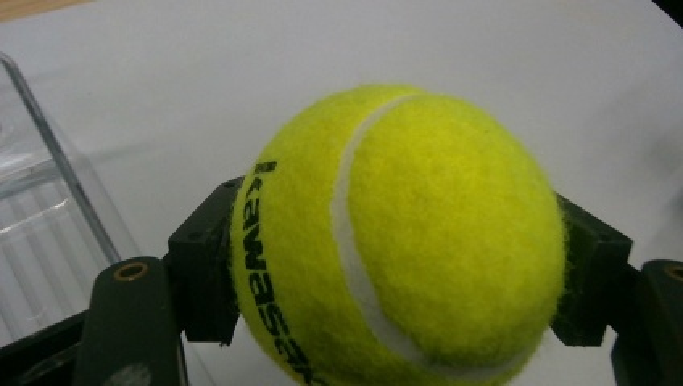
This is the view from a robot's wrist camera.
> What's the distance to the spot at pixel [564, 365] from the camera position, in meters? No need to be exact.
approx. 0.22 m
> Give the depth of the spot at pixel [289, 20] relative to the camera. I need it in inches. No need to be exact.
approx. 11 in
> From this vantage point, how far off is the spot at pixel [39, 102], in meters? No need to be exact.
approx. 0.21 m
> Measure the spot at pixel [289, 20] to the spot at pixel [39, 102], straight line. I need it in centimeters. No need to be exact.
approx. 17 cm
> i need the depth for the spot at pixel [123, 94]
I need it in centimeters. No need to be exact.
approx. 22 cm
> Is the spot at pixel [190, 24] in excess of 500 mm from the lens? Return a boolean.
false
